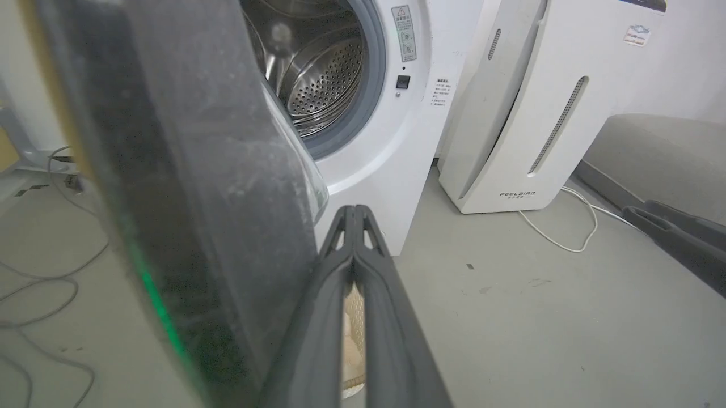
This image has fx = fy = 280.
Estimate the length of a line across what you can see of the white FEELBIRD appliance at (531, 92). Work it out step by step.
Physical size ≈ 40.9 cm
Edges: (478, 69), (603, 123)
Apparent size = √((603 - 478)² + (123 - 69)²) = 136 px
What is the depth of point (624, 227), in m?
1.044
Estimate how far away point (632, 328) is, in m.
0.680
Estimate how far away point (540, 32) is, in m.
0.613
